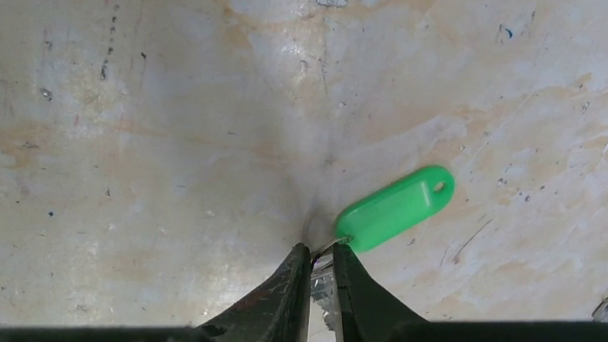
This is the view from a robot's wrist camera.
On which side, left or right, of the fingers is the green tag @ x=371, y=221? right
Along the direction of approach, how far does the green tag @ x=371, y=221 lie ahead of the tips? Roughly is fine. 10 mm
